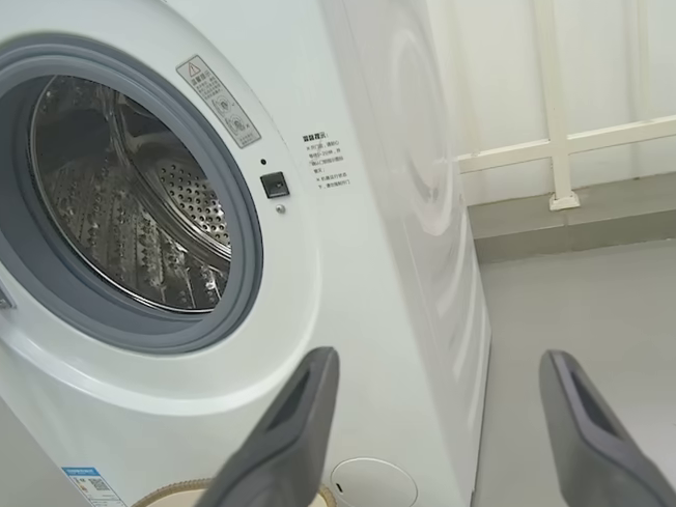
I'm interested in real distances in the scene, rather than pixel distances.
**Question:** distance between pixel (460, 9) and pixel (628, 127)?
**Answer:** Around 454 mm

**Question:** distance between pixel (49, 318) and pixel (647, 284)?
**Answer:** Around 973 mm

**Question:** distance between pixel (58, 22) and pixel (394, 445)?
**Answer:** Around 506 mm

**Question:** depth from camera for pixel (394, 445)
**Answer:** Around 556 mm

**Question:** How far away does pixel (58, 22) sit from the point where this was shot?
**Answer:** Around 469 mm

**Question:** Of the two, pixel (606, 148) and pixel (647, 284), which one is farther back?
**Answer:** Pixel (606, 148)

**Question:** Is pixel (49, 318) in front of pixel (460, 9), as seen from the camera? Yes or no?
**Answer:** Yes

